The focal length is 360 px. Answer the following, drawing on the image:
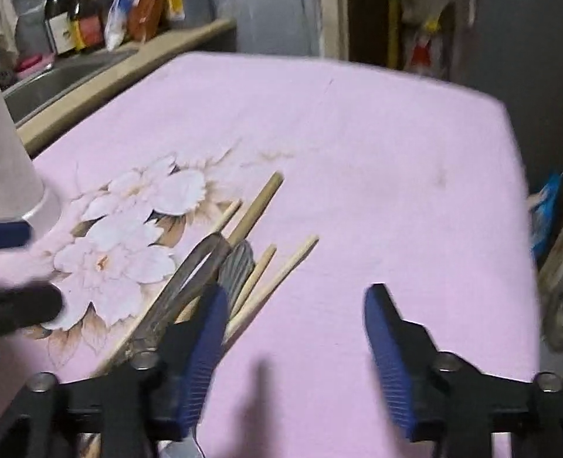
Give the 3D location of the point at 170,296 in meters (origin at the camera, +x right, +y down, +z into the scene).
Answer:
(-0.064, 0.040, 0.201)

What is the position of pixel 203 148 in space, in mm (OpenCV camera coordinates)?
(-69, -70, 307)

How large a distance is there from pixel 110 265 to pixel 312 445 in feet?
0.54

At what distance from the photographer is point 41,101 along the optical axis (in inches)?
28.89

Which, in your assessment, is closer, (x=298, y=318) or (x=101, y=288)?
(x=298, y=318)

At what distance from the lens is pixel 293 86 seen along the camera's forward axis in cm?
38.1

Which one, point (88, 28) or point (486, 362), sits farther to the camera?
point (88, 28)

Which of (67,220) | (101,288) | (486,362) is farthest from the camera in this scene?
(67,220)

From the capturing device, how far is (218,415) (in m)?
0.15

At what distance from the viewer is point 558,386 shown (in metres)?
0.06

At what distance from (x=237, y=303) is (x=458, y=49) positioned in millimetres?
1379

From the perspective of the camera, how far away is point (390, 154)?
27.7 centimetres

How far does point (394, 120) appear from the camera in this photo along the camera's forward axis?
12.46 inches

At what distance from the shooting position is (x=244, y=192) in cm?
26.2

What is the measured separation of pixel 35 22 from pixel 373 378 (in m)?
1.09

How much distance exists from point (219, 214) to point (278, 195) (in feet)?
0.14

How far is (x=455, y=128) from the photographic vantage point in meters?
0.30

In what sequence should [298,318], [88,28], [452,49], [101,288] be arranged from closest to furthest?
[298,318] < [101,288] < [88,28] < [452,49]

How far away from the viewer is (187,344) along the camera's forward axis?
8.8 centimetres

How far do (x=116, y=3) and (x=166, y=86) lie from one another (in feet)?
1.50

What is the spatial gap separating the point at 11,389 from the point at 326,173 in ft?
0.87

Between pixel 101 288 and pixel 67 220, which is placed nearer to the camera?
pixel 101 288

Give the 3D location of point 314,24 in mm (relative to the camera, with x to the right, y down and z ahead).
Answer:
(70, -447, 703)
